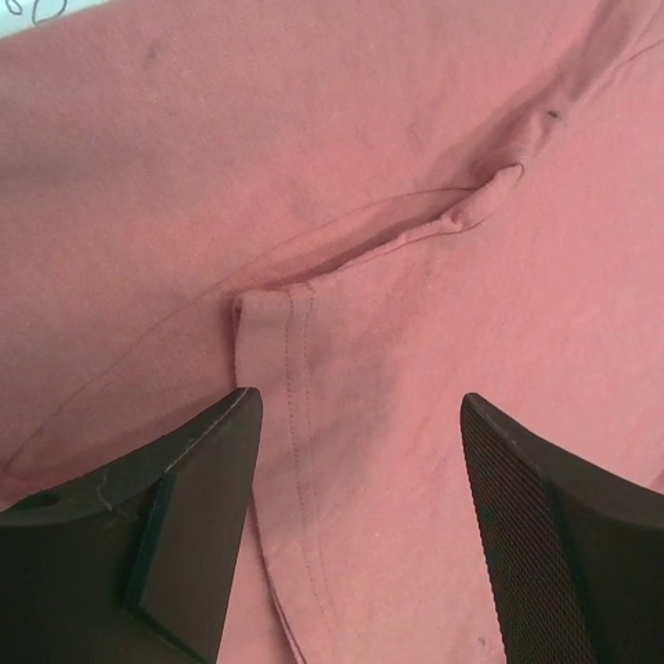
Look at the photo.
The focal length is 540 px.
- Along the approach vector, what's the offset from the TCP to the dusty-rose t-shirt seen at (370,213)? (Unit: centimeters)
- about 5.5 centimeters
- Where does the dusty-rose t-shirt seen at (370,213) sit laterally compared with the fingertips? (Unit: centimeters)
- 0.4 centimeters to the right
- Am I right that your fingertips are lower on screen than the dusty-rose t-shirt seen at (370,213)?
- yes
